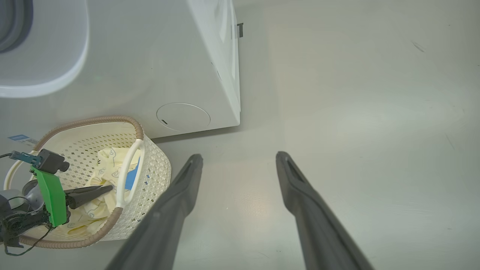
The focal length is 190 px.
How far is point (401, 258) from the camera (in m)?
0.272
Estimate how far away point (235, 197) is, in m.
0.375
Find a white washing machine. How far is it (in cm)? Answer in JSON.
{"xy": [150, 56], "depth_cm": 25.0}
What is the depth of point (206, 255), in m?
0.337
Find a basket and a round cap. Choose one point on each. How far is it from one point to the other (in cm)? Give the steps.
Basket: pixel (150, 176), depth ≈ 32.5 cm
Round cap: pixel (183, 116), depth ≈ 37.9 cm
Gap across the image ≈ 11.8 cm
Depth gap = 37.9 - 32.5 = 5.4 cm
Total distance = √(gap across the image² + depth gap²) = √(11.8² + 5.4²) = 13.0 cm
